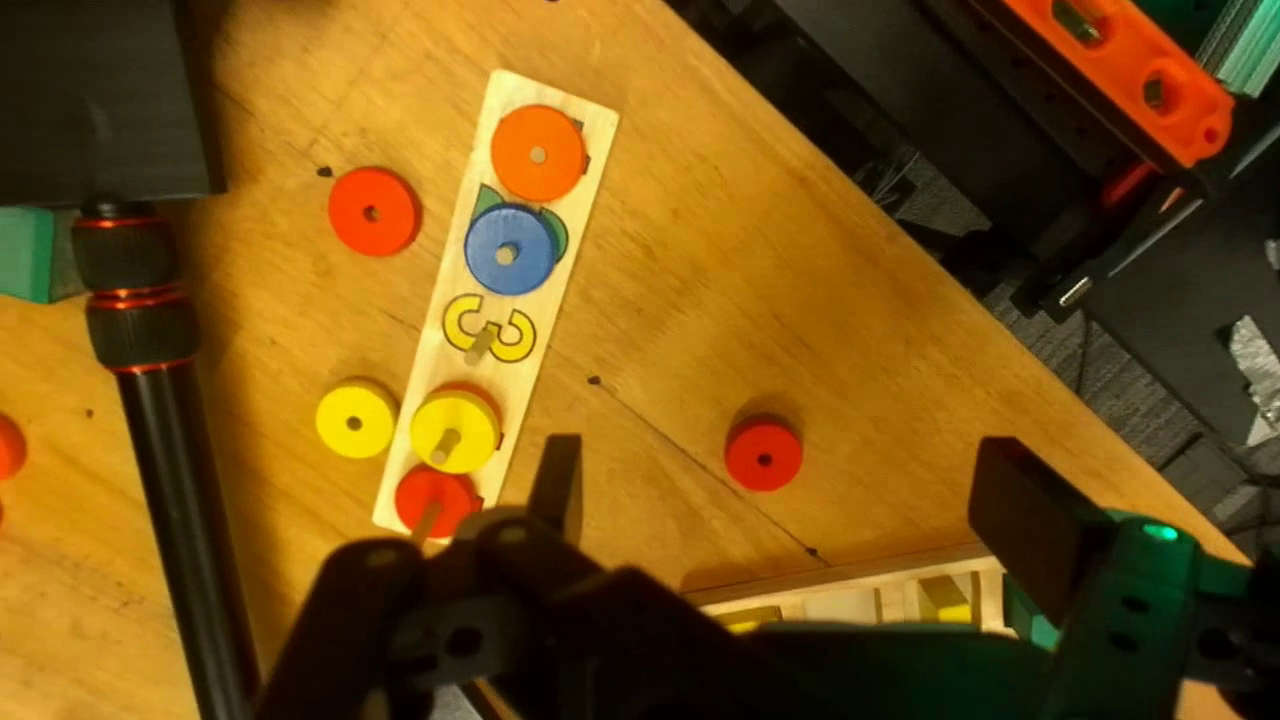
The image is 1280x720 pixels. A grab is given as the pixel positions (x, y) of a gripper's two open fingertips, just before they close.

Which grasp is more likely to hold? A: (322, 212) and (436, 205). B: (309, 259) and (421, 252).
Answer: A

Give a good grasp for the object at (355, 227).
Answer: [[350, 143], [408, 274]]

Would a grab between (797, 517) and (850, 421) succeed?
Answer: No

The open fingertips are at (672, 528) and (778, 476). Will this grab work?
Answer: No

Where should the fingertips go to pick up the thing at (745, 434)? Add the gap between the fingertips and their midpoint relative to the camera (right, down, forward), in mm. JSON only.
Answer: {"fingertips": [[704, 473], [817, 426]], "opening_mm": 58, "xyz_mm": [56, 41, 352]}

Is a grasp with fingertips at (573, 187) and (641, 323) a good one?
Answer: No

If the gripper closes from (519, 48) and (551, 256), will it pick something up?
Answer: No

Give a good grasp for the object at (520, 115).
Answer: [[542, 75], [571, 225]]

